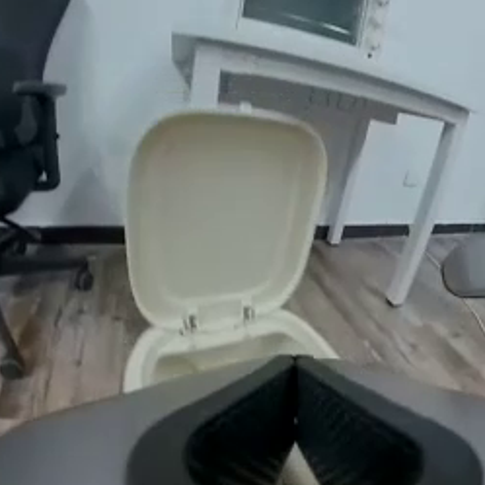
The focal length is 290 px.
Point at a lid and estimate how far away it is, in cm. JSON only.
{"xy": [224, 195], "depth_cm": 26.1}
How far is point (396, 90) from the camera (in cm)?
66.4
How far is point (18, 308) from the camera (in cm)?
66.9
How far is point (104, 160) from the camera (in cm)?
96.7
